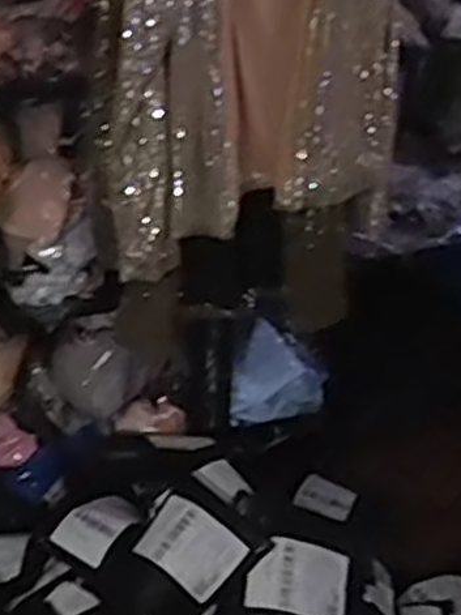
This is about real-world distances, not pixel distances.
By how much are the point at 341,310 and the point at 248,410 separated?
0.947ft

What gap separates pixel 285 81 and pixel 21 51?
0.37 metres

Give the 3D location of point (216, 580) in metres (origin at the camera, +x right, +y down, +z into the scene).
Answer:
(-0.020, 0.368, 1.214)

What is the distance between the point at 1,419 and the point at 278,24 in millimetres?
752

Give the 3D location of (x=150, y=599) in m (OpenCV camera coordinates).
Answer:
(-0.107, 0.390, 1.192)

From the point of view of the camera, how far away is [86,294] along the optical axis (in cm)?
140.0

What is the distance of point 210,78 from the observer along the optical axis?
3.973ft

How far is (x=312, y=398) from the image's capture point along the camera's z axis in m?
1.69

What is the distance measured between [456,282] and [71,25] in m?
1.07

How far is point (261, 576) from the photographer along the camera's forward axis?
4.028 feet

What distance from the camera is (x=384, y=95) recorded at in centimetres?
136.1

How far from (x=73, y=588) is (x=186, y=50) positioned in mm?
767

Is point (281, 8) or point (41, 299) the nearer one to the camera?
point (281, 8)

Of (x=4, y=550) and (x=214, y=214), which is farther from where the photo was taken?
(x=4, y=550)

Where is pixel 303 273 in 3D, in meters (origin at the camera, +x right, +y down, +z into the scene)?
(0.117, -0.055, 1.481)

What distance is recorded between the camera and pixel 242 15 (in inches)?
48.12

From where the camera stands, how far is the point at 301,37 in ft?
4.16

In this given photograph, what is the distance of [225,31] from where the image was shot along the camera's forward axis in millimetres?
1200

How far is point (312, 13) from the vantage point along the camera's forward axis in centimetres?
126.2

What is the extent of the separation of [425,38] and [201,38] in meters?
0.54

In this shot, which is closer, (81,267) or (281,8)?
(281,8)
